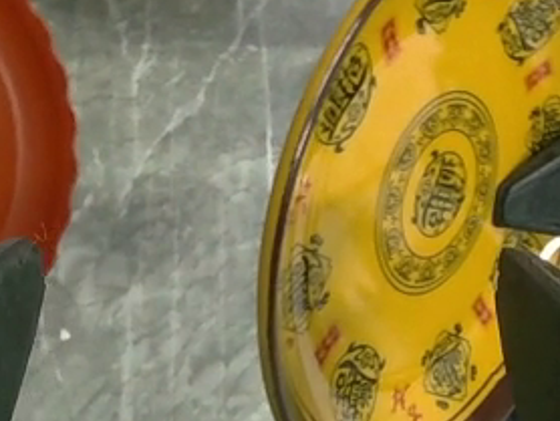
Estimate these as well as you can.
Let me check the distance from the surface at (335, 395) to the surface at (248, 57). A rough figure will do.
344 mm

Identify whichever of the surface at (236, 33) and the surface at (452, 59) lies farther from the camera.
the surface at (236, 33)

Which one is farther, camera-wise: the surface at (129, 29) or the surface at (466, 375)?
the surface at (129, 29)

